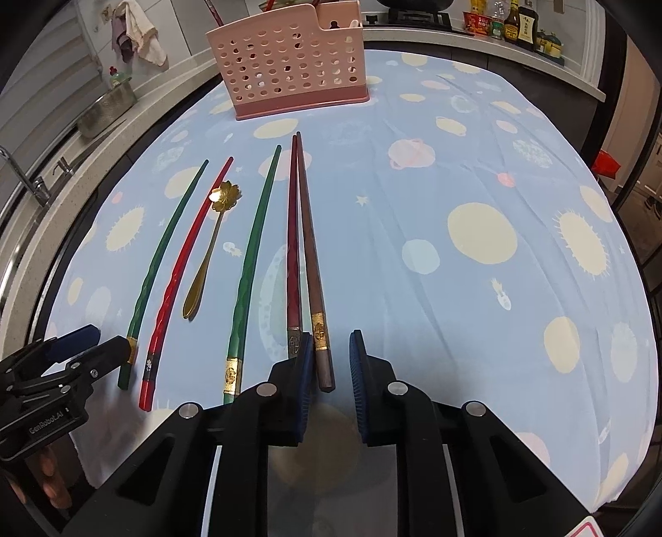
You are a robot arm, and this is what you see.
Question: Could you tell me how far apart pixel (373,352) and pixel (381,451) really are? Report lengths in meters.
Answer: About 0.049m.

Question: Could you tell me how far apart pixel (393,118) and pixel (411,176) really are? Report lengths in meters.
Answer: About 0.106m.

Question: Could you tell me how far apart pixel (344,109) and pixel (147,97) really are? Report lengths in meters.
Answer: About 0.697m.

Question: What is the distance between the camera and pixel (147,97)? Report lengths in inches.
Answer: About 18.4in.

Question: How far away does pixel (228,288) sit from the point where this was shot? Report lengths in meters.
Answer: About 0.152m.

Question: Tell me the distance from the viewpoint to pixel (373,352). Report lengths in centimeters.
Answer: About 12.1cm.

